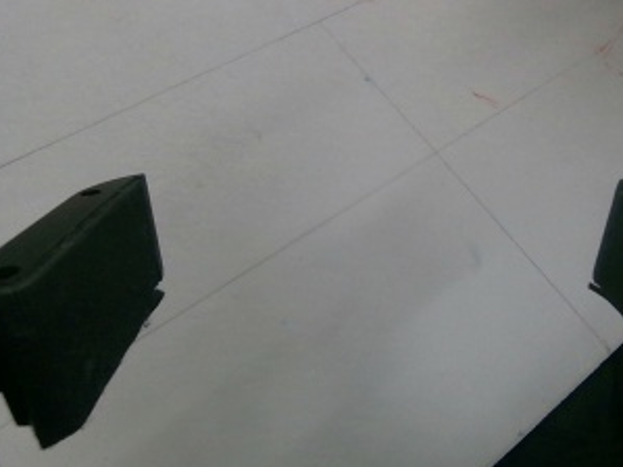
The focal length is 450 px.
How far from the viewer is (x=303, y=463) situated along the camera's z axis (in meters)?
0.150

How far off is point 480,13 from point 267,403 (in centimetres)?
21.9

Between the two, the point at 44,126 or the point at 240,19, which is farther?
the point at 240,19

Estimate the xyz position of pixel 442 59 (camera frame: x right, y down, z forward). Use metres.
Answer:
(0.066, -0.087, 0.221)

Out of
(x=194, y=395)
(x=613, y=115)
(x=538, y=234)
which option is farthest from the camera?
(x=613, y=115)

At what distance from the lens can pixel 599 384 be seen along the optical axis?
16.0 centimetres

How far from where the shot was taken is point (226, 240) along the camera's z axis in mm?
181

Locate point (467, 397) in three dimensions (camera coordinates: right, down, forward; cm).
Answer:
(5.7, 5.9, 15.9)

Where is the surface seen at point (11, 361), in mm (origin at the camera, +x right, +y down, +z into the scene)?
(-39, 17, 63)

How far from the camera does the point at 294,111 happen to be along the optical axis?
0.206 m

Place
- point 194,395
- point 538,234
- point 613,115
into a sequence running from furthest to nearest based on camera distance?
point 613,115 → point 538,234 → point 194,395

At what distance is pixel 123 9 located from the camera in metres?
0.228

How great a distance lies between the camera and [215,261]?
0.177 meters

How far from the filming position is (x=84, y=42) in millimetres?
219

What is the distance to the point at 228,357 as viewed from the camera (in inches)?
6.42

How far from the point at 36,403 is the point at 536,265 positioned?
17.3 centimetres

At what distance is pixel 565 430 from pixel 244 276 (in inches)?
5.12

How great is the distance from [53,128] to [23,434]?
4.73 inches

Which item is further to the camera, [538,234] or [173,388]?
[538,234]

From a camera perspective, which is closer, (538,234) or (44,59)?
(538,234)

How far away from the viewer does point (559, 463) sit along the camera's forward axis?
5.89 inches

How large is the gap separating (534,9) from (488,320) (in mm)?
178

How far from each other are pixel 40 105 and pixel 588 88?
257 millimetres
